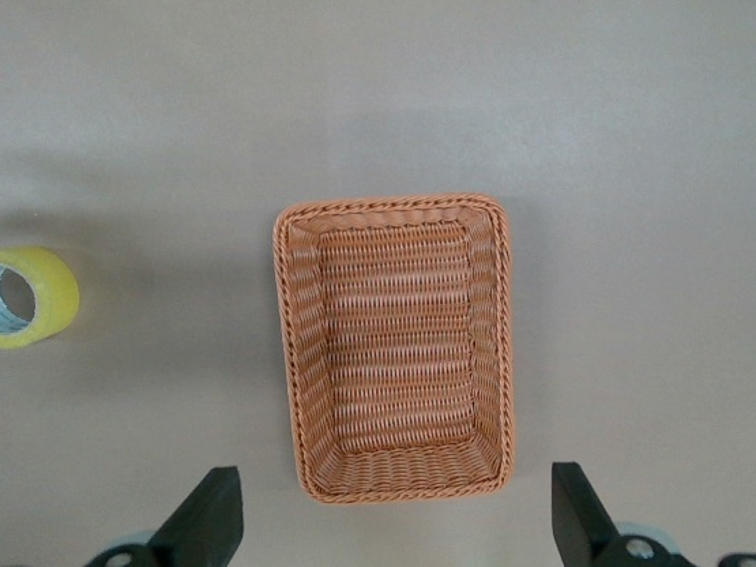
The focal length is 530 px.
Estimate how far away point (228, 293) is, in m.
0.62
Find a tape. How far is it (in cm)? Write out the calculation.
Position in the image: (49, 278)
Opposite edges: (36, 247), (36, 341)
Size in the image = 341 − 247 = 94 px
Actual size ≈ 10.5 cm
Depth = focal length × actual size ÷ size in the image = 530 × 10.5 ÷ 94 = 59.2 cm
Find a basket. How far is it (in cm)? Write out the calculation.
Position in the image: (394, 285)
Opposite edges: (388, 198), (409, 499)
Size in the image = √((409 − 388)² + (499 − 198)²) = 302 px
Actual size ≈ 33.9 cm
Depth = focal length × actual size ÷ size in the image = 530 × 33.9 ÷ 302 = 59.5 cm
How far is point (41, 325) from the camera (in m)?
0.57
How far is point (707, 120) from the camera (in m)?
0.59
